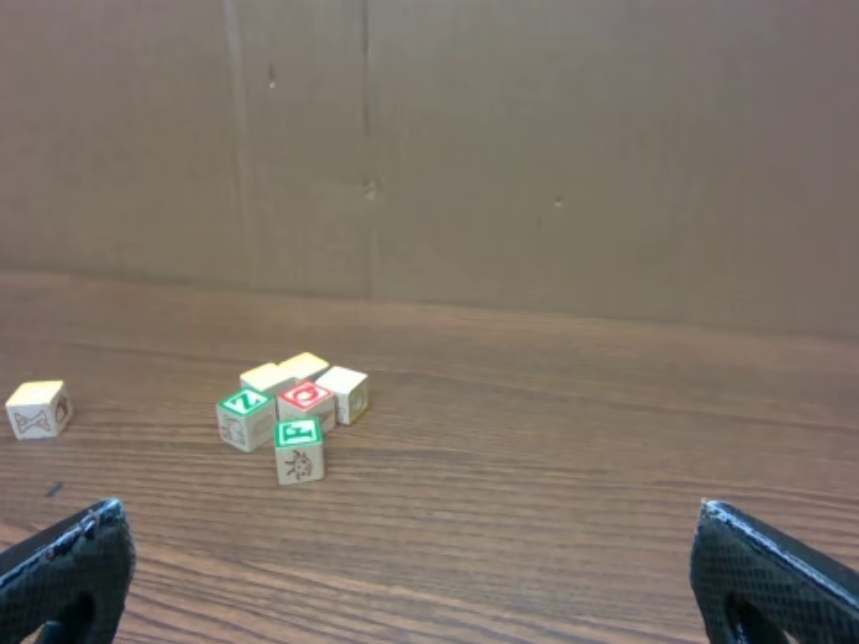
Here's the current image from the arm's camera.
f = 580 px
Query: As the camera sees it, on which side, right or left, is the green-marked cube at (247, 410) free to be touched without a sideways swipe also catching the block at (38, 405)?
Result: right
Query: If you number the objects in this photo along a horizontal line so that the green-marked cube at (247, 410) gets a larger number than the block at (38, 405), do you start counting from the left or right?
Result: left
